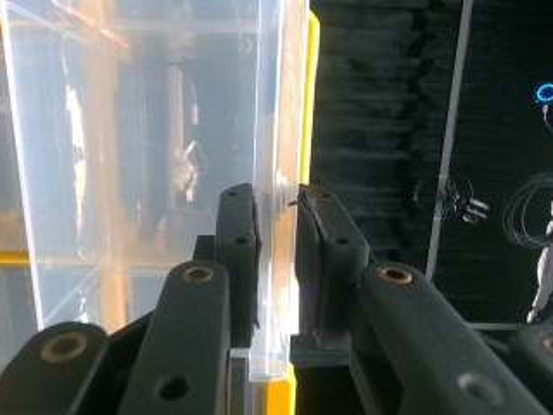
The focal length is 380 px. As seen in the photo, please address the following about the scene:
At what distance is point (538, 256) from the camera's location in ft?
7.381

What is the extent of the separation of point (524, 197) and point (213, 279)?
143.5 centimetres

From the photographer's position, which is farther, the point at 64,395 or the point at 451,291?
the point at 451,291

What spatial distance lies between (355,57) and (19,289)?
78.31 inches

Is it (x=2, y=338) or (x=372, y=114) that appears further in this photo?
(x=372, y=114)

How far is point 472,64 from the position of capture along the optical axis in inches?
80.20

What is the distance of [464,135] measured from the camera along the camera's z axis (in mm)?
2075

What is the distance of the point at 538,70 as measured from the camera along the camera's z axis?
6.821 ft

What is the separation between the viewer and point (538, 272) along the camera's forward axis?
2.265 metres

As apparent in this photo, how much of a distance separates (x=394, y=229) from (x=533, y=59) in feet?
3.699

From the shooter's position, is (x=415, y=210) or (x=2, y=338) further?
(x=415, y=210)

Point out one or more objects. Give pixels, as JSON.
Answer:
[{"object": "clear wall", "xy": [139, 173]}]

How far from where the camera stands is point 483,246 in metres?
2.199

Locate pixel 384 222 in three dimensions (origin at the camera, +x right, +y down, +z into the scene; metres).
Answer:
(0.581, 0.080, 2.095)

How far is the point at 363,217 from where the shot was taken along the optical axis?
6.793ft

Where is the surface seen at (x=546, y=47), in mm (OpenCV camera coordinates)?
(1403, -834, 2073)

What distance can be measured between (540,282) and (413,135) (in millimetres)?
1152

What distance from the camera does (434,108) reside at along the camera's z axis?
203.3 cm
